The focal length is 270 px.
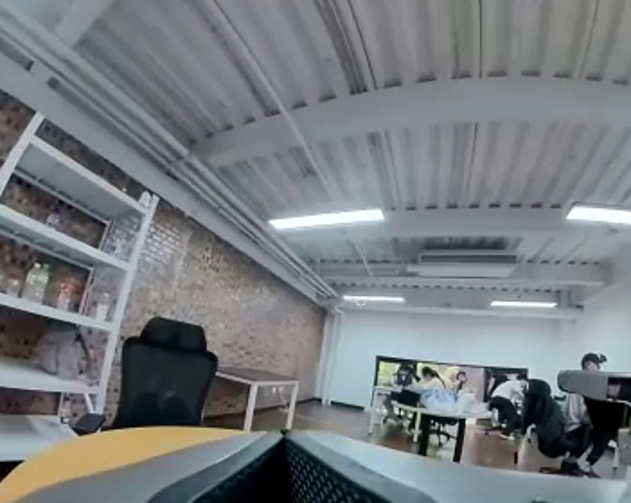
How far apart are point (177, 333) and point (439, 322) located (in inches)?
214.25

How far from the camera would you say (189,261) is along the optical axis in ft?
9.207

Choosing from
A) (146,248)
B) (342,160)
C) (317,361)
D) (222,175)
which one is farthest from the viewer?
(317,361)

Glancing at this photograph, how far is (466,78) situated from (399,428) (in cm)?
496.0

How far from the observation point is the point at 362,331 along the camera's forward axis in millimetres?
5946

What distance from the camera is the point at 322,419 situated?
4.075 m

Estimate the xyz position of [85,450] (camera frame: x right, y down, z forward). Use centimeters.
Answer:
(-52.3, 44.5, 38.9)

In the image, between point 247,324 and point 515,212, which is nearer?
point 515,212

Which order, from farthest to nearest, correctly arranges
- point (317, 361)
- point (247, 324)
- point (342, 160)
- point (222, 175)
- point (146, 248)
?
point (317, 361)
point (247, 324)
point (222, 175)
point (342, 160)
point (146, 248)

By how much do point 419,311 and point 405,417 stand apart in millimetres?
2189

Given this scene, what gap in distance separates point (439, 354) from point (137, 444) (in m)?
5.812

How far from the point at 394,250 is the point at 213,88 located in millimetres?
3446

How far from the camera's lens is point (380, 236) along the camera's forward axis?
133.28 inches

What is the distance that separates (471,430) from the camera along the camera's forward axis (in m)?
4.105

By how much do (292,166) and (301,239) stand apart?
70.69 inches

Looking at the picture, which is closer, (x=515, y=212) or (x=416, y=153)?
(x=416, y=153)

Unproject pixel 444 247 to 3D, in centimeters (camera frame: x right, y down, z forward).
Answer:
(196.8, -9.7, 399.8)

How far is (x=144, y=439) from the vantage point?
56.7 centimetres

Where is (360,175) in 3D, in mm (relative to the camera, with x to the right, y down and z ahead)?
(476, -808, 2854)

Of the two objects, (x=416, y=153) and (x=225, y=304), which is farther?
(x=225, y=304)

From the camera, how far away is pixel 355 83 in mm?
1880

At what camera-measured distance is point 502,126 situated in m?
1.945

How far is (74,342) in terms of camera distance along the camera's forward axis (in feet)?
3.953
